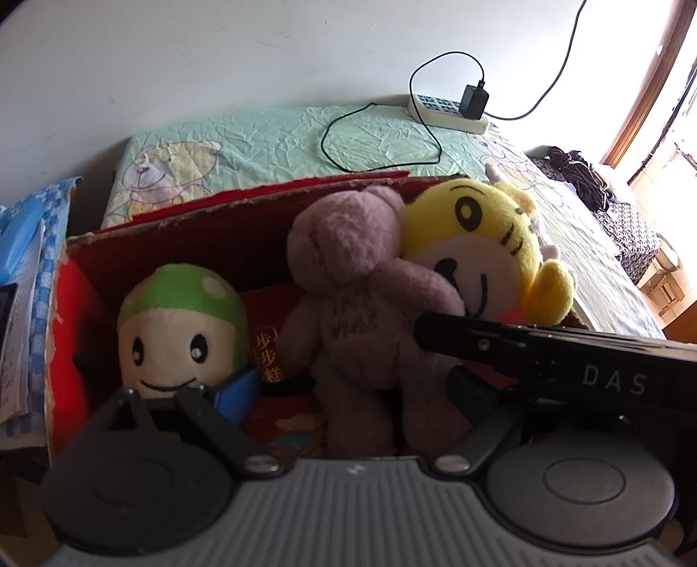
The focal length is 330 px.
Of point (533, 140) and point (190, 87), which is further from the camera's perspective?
point (533, 140)

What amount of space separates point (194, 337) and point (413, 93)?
0.66 meters

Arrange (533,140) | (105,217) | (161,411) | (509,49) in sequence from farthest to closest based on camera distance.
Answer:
(533,140), (509,49), (105,217), (161,411)

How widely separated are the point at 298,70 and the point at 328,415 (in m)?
0.55

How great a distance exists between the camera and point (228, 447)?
0.06 m

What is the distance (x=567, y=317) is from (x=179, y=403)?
8.11 inches

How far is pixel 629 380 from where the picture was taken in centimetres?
6.2

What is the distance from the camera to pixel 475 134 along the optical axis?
0.59m

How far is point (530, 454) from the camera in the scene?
58 millimetres

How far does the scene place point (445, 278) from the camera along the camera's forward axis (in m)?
0.17

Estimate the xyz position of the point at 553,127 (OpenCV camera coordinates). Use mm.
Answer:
(627, -525, 815)

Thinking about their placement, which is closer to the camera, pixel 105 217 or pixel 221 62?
pixel 105 217

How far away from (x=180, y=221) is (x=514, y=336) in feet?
0.58

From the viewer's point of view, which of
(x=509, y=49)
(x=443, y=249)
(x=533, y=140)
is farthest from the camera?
(x=533, y=140)

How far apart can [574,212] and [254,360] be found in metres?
0.59

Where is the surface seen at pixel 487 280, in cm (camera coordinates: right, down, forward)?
(7.0, -0.5, 16.7)

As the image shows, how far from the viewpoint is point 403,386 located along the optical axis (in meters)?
0.15

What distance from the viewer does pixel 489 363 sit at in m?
0.12

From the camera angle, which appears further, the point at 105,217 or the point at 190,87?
the point at 190,87

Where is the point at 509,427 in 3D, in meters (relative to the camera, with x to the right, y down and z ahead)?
(0.040, 0.036, 0.073)

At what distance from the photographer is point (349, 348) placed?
154mm

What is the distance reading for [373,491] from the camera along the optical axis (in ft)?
0.17

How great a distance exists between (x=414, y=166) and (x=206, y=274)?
390mm
